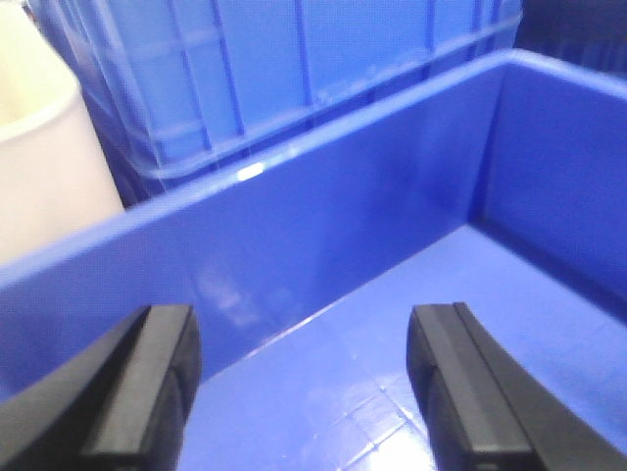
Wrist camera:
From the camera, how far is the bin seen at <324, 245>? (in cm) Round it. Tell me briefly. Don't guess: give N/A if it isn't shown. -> The bin seen at <324, 245> is at a depth of 41 cm.
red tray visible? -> no
